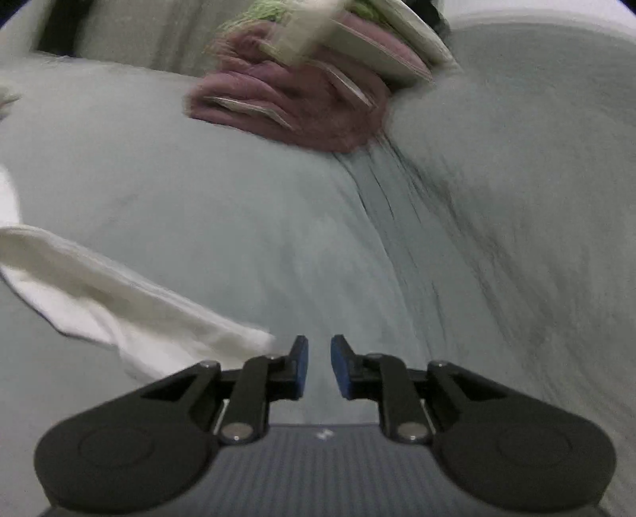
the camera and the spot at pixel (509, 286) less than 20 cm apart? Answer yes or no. No.
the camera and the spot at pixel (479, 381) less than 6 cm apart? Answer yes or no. No.
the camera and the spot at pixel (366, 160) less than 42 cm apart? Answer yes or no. No.
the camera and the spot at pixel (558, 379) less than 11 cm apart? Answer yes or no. No.
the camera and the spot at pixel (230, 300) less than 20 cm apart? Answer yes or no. No.
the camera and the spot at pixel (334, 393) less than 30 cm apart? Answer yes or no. Yes.
